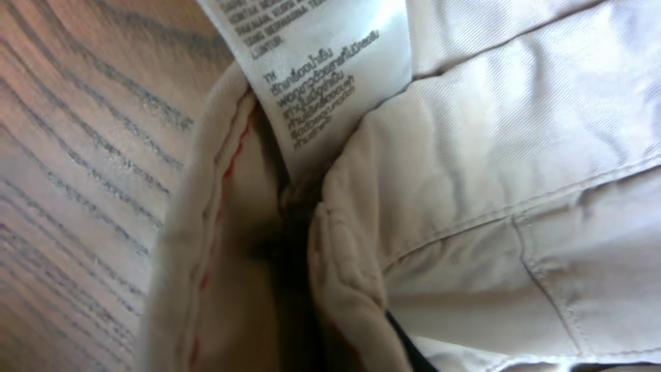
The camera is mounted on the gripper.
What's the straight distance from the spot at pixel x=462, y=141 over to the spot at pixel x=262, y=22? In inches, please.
2.5
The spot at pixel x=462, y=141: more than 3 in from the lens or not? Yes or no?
yes
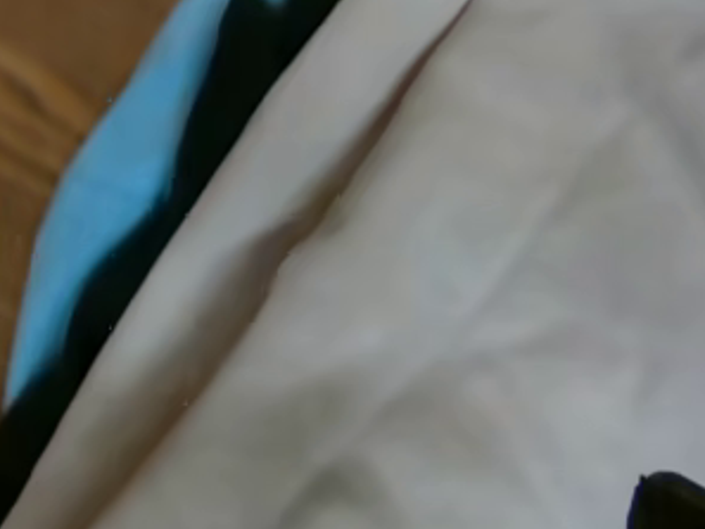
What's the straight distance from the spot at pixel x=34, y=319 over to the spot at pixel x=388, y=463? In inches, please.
4.3
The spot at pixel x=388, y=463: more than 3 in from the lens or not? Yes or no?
yes
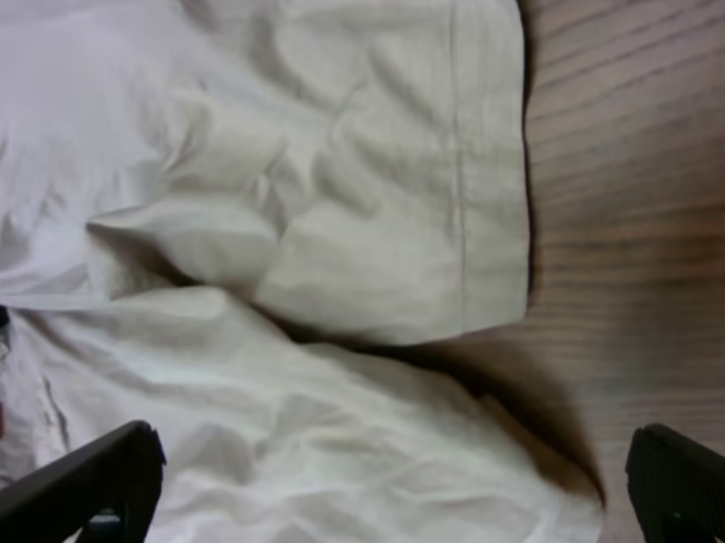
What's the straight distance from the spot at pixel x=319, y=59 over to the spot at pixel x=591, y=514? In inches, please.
10.3
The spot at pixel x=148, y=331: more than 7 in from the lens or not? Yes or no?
yes
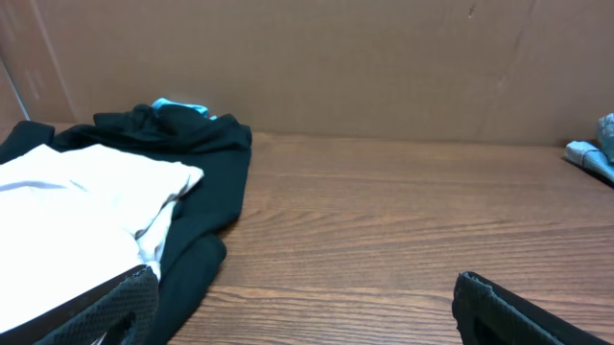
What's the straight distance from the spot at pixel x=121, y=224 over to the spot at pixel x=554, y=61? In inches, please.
28.4
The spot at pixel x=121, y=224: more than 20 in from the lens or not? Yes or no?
no
